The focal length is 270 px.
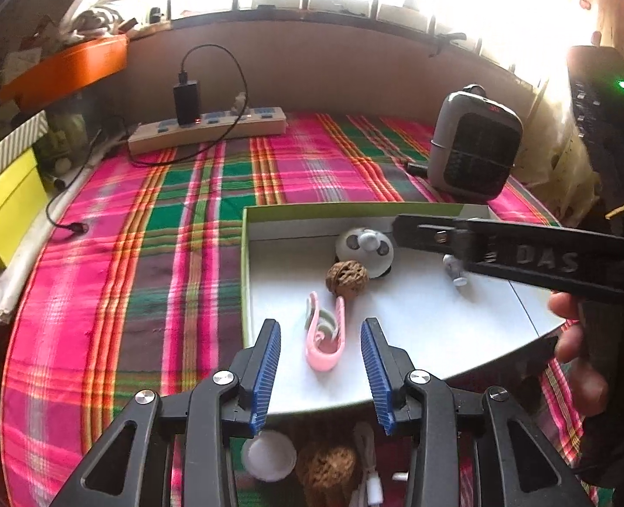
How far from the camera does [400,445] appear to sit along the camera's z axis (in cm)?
11.9

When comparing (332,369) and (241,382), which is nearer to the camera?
(241,382)

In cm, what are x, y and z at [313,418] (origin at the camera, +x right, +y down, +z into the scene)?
(0.0, 8.5, 12.1)

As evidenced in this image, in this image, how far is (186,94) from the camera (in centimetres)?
31.9

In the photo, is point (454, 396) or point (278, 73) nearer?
point (454, 396)

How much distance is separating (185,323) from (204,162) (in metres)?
0.229

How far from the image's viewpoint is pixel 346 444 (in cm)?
10.6

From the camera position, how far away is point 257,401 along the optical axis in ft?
0.234

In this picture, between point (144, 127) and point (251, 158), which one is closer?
point (251, 158)

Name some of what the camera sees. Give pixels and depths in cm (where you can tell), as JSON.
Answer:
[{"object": "pink clip", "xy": [326, 336], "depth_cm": 15.4}, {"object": "white cap", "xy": [269, 456], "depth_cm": 10.1}, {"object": "round panda-faced toy", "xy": [364, 252], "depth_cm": 19.9}, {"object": "coiled white cable", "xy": [368, 489]}, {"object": "walnut", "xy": [347, 278], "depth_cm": 17.2}, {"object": "plaid-covered tabletop", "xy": [190, 244], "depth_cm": 21.2}]

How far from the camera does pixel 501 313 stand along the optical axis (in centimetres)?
18.6

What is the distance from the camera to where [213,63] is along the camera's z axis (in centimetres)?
39.9

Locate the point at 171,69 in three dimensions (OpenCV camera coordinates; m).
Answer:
(-0.278, -0.362, 0.384)

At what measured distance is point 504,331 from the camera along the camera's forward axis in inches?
6.81

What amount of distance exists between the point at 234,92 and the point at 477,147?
1.448 ft

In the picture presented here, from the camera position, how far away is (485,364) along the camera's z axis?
0.119m

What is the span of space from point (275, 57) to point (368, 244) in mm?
444

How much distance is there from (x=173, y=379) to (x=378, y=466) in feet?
0.428
